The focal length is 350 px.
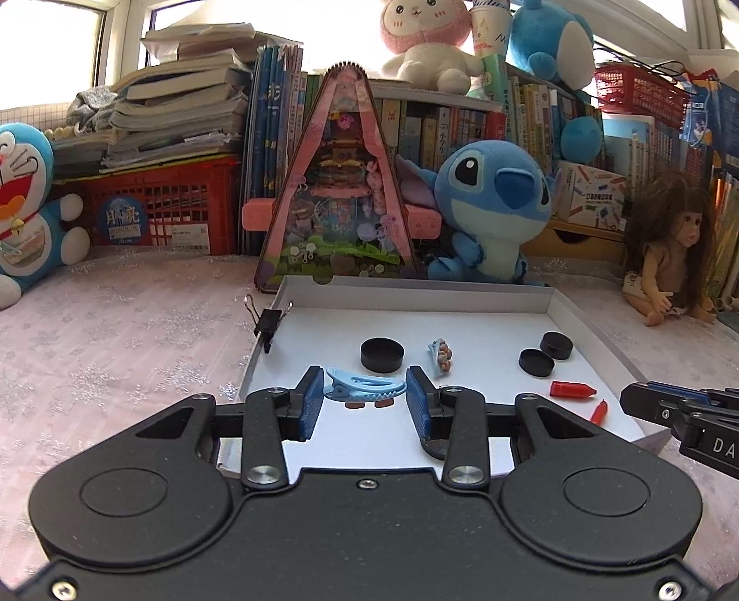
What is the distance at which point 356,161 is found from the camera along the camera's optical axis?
0.339 metres

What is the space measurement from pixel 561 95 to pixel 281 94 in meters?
0.442

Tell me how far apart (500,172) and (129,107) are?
0.483m

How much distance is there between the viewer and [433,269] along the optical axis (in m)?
0.365

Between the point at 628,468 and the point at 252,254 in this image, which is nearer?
the point at 628,468

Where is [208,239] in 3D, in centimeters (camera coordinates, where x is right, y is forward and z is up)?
(-21.6, 43.3, 7.0)

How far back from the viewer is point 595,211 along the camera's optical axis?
18.08 inches

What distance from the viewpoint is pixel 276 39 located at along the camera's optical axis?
39.0 cm

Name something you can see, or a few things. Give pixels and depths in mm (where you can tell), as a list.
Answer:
- Doraemon plush (23, 208)
- small beaded clip (440, 354): 264 mm
- light blue hair clip (365, 387): 143 mm
- Stitch plush (490, 204): 341 mm
- shallow white box lid (462, 301): 352 mm
- pink triangular toy case (342, 185): 349 mm

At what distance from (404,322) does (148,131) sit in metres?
0.405

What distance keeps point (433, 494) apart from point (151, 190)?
0.501m

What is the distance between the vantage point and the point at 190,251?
43.5cm

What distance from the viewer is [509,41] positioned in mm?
437

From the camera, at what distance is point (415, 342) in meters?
0.300

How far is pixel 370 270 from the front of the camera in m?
0.378

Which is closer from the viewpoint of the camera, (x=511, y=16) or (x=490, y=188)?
(x=490, y=188)

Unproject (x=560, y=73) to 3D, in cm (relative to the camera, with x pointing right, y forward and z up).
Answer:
(31.8, 41.8, 35.8)

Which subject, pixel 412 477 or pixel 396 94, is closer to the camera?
pixel 412 477
